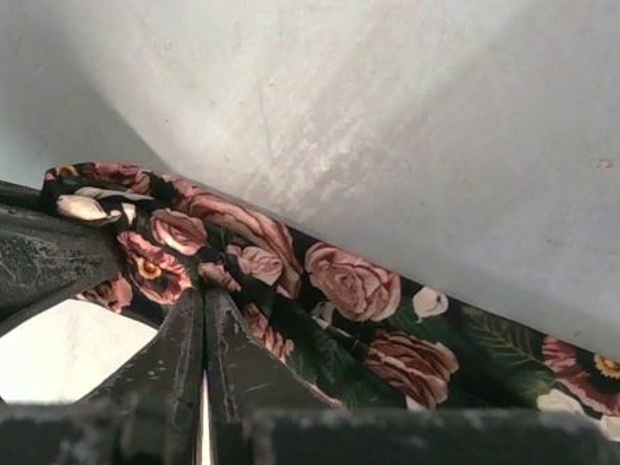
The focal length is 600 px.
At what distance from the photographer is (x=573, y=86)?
108 mm

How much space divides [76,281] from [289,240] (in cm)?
5.7

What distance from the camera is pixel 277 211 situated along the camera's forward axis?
142 millimetres

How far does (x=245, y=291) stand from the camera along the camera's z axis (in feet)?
0.471

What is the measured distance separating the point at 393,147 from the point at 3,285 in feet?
0.325

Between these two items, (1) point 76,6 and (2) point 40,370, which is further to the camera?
(2) point 40,370

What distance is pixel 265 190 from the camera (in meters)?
0.141

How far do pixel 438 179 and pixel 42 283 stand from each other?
0.098 m

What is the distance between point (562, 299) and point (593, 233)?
0.014m

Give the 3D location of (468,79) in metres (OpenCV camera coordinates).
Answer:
(0.028, -0.028, 0.114)

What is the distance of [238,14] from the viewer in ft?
0.422

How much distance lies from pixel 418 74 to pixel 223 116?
46 mm

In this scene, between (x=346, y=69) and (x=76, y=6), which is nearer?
(x=346, y=69)

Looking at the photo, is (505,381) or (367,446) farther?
(505,381)

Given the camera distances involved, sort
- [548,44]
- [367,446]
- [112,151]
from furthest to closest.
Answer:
[112,151], [548,44], [367,446]

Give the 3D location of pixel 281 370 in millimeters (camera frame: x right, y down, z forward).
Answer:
(-5, 21, 92)

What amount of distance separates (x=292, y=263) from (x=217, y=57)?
1.99 inches

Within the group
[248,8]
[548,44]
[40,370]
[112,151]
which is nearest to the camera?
[548,44]

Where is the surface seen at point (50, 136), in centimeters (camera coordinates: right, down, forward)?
(-7.7, -2.9, 16.8)

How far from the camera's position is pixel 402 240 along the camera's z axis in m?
0.130

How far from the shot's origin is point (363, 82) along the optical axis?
0.122m

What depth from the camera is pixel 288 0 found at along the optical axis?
123mm

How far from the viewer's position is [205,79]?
0.138 metres
